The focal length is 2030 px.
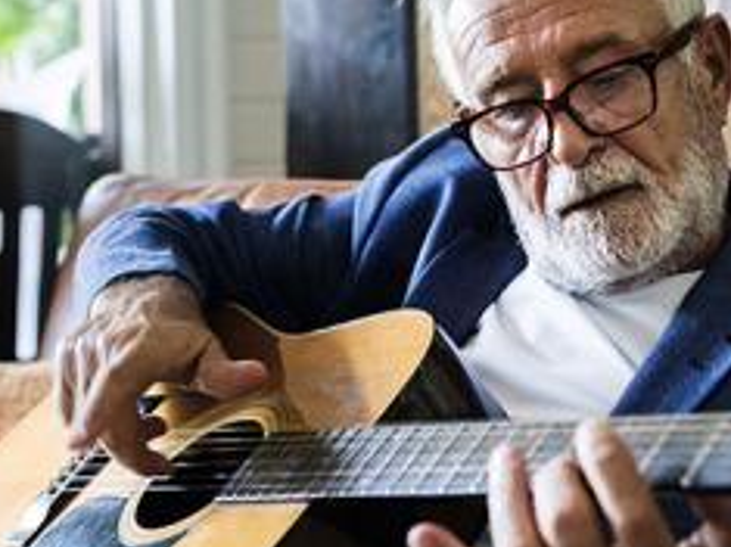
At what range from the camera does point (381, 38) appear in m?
2.74

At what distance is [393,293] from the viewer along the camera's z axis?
6.47 feet

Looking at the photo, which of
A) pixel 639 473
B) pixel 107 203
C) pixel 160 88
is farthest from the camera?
pixel 160 88

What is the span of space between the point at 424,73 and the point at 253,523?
1482 mm

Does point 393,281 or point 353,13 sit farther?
point 353,13

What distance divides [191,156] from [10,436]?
1.50 m

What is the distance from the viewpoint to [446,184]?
6.25 ft

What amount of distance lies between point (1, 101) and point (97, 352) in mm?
1554

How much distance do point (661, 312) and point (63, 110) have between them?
1.87 m

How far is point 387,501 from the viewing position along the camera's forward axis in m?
1.45

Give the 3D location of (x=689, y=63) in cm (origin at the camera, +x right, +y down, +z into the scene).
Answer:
(27, -17, 168)

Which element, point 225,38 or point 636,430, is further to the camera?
point 225,38

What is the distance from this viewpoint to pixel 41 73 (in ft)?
11.0

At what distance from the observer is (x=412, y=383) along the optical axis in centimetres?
153

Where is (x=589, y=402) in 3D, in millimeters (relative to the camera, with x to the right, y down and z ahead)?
(184, 106, 1661)

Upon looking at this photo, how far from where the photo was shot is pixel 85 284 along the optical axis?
80.0 inches

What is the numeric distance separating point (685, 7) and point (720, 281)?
0.26 metres

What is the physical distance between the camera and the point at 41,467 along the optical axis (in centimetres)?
188

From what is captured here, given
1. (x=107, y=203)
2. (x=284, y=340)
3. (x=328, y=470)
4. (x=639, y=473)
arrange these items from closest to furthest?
(x=639, y=473)
(x=328, y=470)
(x=284, y=340)
(x=107, y=203)

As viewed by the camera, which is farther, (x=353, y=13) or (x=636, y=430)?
(x=353, y=13)

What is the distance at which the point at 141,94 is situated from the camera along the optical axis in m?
3.44

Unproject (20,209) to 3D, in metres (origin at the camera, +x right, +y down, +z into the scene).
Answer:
(-0.54, -0.10, 3.22)

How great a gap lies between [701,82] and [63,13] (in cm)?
190
